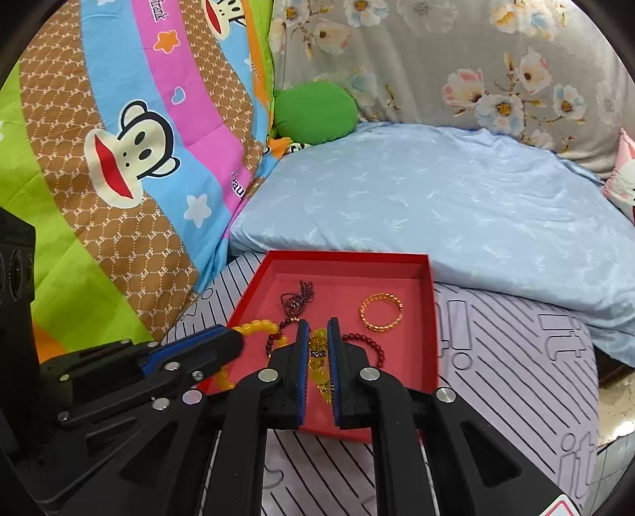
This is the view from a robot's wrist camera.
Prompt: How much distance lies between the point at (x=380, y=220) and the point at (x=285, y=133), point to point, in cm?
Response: 61.2

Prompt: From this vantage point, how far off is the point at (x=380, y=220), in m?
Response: 0.411

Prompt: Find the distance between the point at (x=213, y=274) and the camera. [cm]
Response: 46.1

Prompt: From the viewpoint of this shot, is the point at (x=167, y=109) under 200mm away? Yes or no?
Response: No

